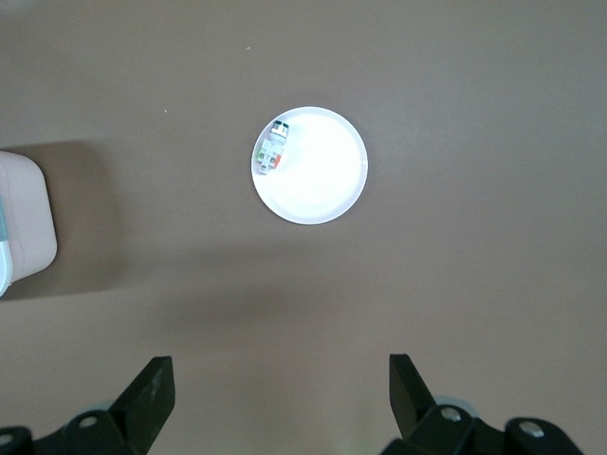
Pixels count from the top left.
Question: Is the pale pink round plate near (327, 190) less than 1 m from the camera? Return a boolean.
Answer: True

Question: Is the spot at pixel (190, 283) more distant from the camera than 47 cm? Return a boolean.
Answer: True

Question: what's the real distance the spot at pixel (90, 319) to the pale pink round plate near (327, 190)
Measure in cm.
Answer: About 47.2 cm

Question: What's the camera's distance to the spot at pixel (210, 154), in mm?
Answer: About 599 mm

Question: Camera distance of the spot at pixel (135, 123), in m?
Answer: About 0.596 m

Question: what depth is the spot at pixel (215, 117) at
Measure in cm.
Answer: About 59.2 cm

